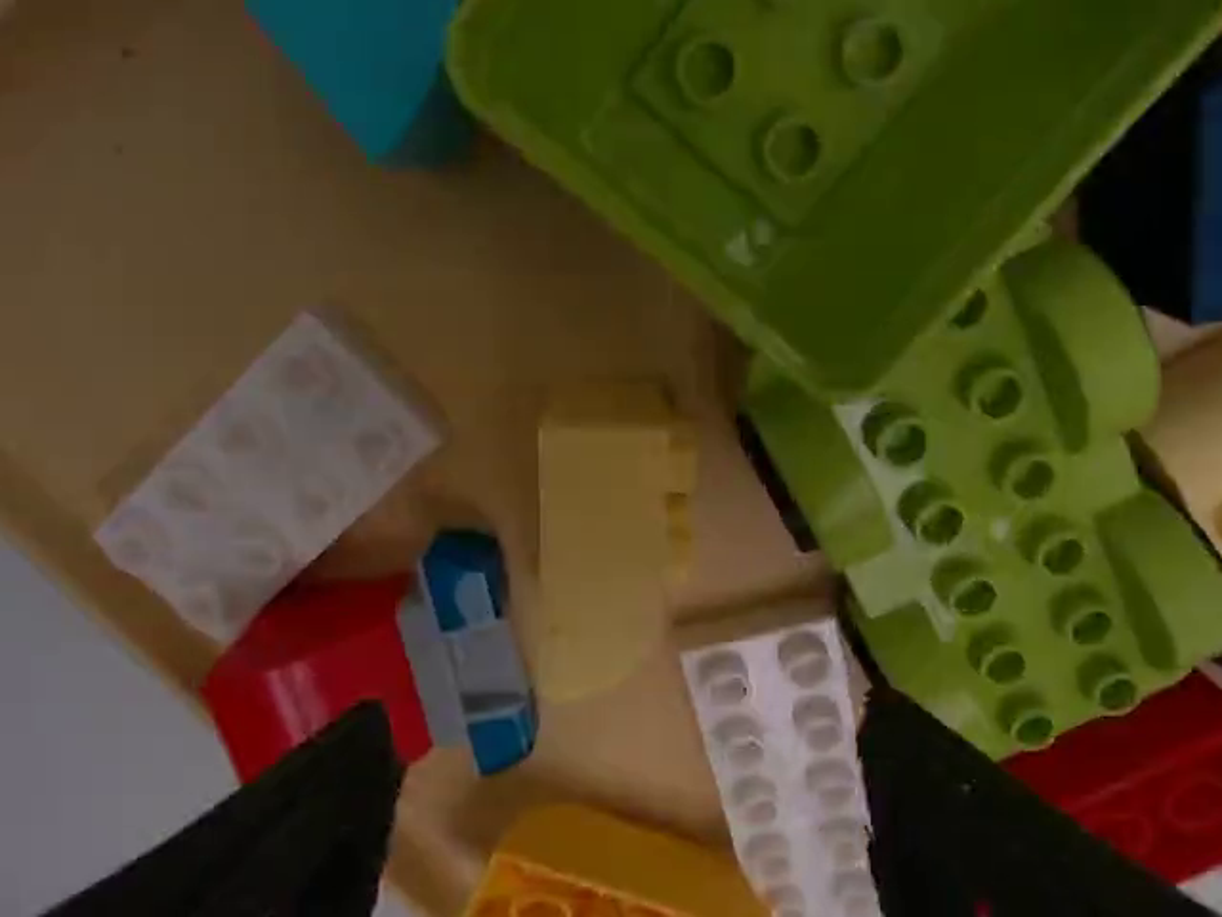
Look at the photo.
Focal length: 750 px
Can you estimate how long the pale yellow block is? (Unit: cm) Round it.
5

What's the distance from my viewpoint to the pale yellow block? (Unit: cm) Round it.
12

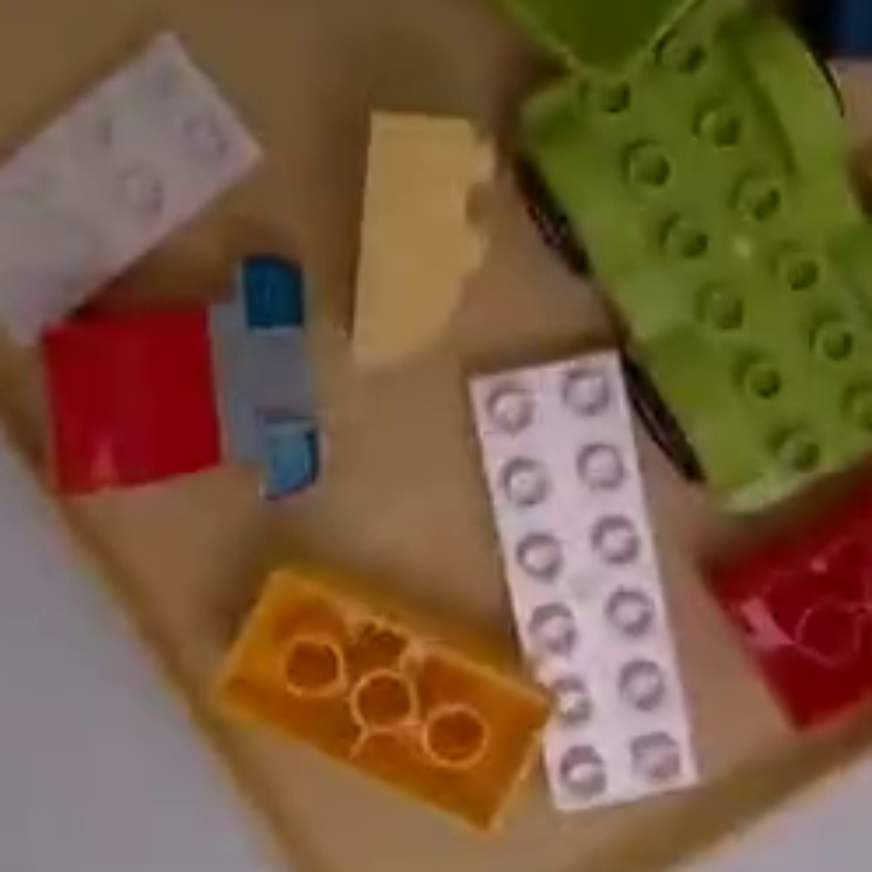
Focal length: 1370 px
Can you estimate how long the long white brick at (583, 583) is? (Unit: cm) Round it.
10

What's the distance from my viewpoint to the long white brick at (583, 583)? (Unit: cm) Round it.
29

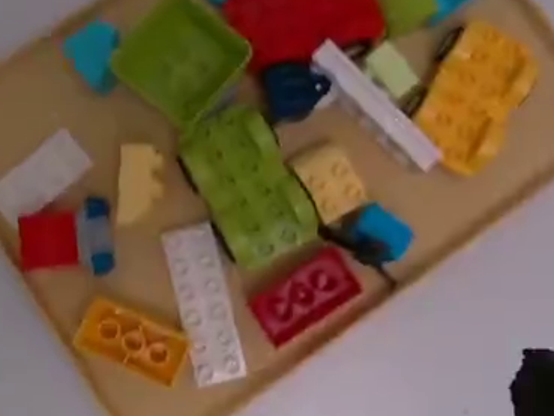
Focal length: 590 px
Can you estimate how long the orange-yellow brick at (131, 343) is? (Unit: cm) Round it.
7

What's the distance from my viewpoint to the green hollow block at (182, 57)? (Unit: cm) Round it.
36

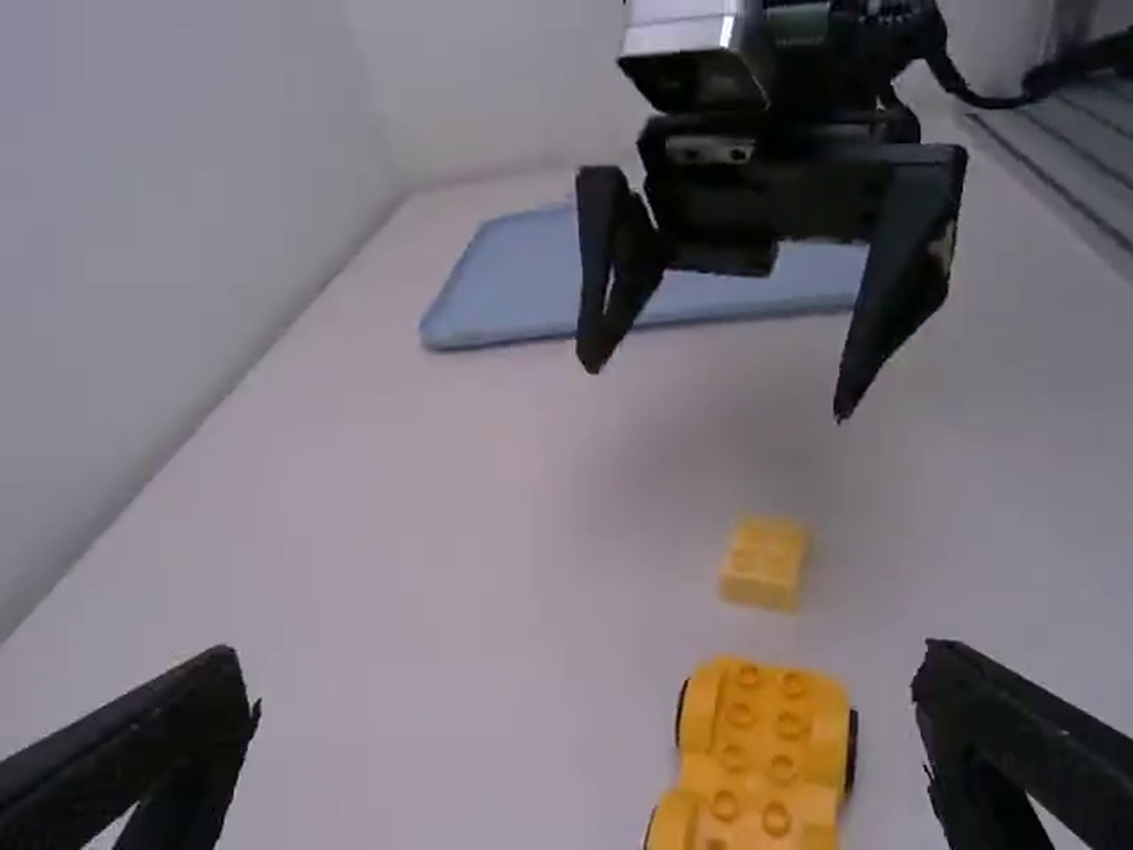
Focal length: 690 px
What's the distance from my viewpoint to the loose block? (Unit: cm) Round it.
31

